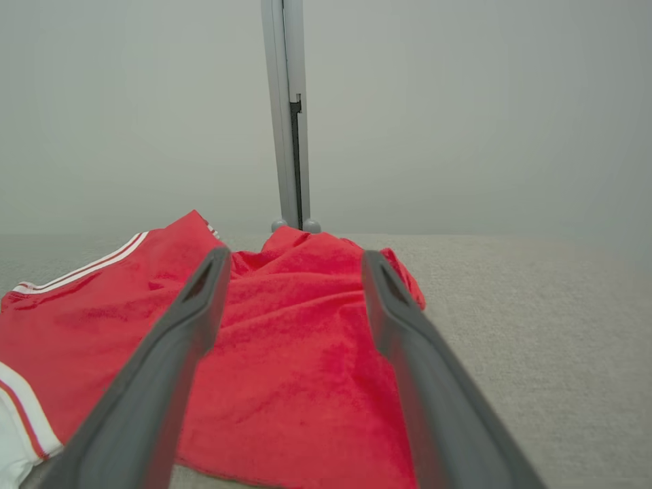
estimated depth of the garment near (280, 339) (meters) ... 0.235
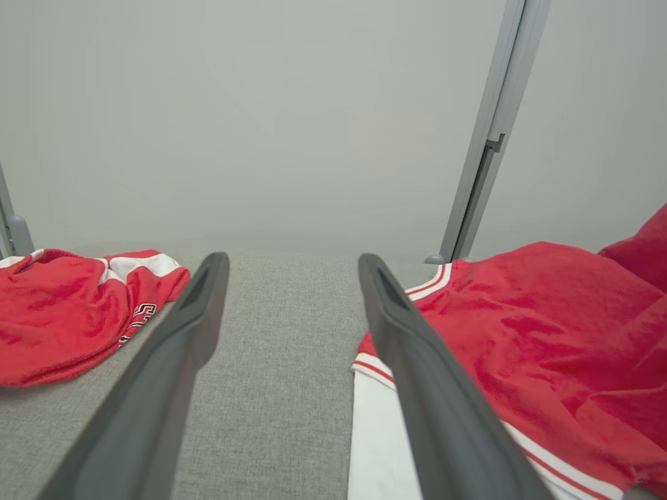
estimated depth of point (37, 425) (meters) ... 0.196
